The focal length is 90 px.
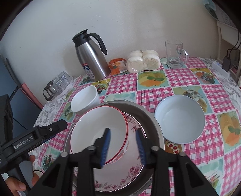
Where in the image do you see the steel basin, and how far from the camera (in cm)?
(152, 120), 16.8 cm

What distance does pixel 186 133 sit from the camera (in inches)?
6.13

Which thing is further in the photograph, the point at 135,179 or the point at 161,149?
the point at 135,179

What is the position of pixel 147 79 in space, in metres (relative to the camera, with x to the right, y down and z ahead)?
(0.098, -0.103, 0.339)

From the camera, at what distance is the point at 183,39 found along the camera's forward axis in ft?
1.088

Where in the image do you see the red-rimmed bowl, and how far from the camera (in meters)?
(96, 129), 0.194 meters

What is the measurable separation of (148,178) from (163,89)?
0.267 meters

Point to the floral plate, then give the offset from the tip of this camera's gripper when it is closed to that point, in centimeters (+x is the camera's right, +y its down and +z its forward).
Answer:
(120,181), offset (-0.4, 9.7, -0.3)

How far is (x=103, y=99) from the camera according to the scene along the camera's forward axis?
34.8 centimetres

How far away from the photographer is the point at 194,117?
0.525ft

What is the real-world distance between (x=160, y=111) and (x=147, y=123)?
4.3 centimetres

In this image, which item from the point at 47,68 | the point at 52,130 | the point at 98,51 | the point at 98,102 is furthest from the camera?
the point at 47,68

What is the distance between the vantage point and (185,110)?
184 mm

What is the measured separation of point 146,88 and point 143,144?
25.7 centimetres

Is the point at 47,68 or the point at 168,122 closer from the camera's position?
the point at 168,122

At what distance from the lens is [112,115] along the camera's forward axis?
0.580 feet

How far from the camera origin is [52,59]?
1.788 feet

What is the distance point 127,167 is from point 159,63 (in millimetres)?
377

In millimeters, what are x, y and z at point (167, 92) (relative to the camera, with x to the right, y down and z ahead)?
(149, -46, 274)

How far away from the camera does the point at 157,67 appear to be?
35.2 cm
